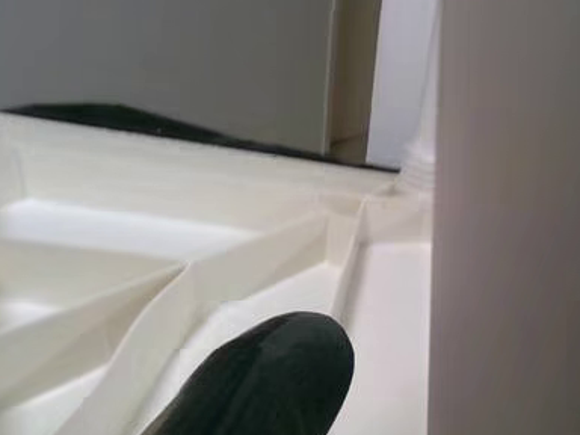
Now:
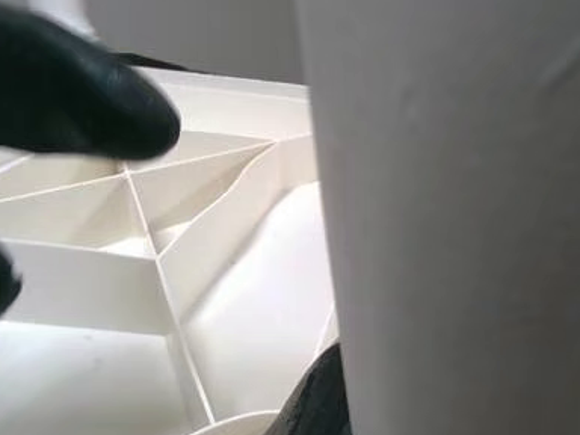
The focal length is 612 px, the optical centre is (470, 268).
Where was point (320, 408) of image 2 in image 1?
on the gripper
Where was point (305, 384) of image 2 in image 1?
on the gripper
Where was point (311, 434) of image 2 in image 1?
on the gripper
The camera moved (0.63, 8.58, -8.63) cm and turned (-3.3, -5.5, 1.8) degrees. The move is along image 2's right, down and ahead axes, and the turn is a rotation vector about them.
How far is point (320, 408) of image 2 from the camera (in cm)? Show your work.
In image 1: it moves with the camera, so can't triangulate
Depth by eye ≈ 6.4 cm
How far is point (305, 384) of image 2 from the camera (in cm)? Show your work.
In image 1: it moves with the camera, so can't triangulate
Depth by eye ≈ 6.8 cm
